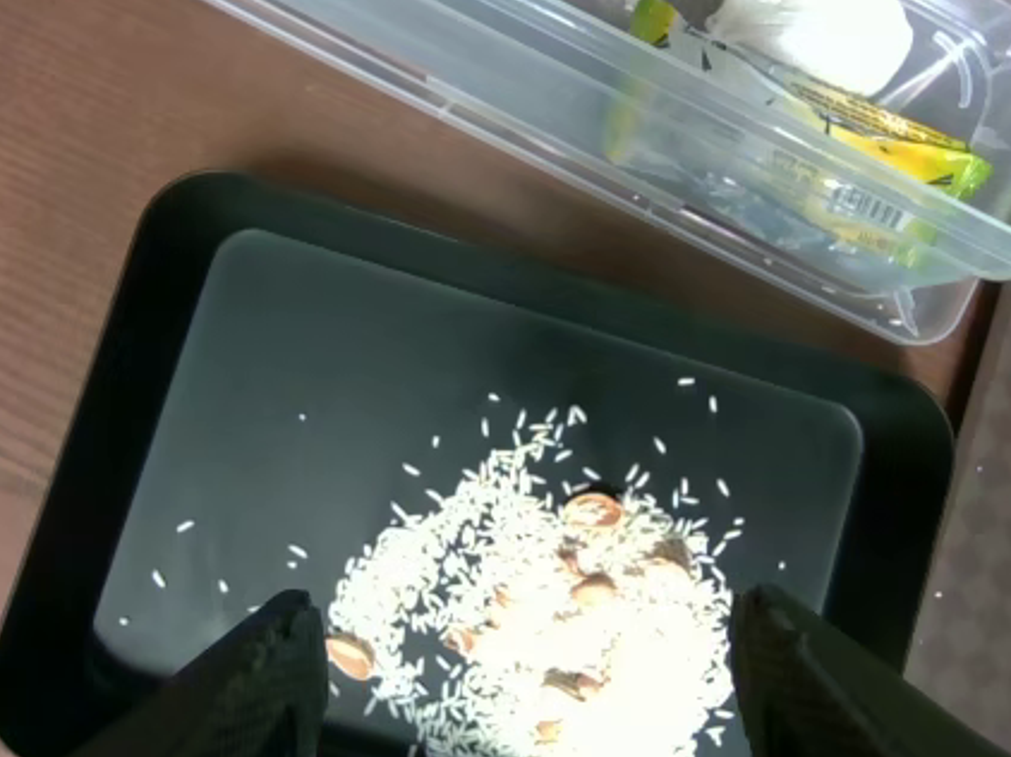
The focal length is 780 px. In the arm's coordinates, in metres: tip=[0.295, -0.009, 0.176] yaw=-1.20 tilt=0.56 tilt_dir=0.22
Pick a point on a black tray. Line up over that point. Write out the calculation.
Black tray: at (319, 331)
Going straight down, the gripper lands at: (469, 497)
Error right in the picture: about -0.055 m
Error up in the picture: about 0.058 m
Picture right, in the arm's axes = (cos(yaw), sin(yaw)) = (cos(-1.20), sin(-1.20)) = (0.362, -0.932)
Picture up, in the arm's axes = (-sin(yaw), cos(yaw)) = (0.932, 0.362)
Move = error right * picture right + error up * picture up = -0.055 * (0.362, -0.932) + 0.058 * (0.932, 0.362) = (0.034, 0.072) m
New position = tip + move = (0.295, -0.009) + (0.034, 0.072) = (0.329, 0.063) m
Distance to move = sqrt(0.034^2 + 0.072^2) = 0.080 m
Lined up already (within 0.02 m)? 0.080 >= 0.02, so no
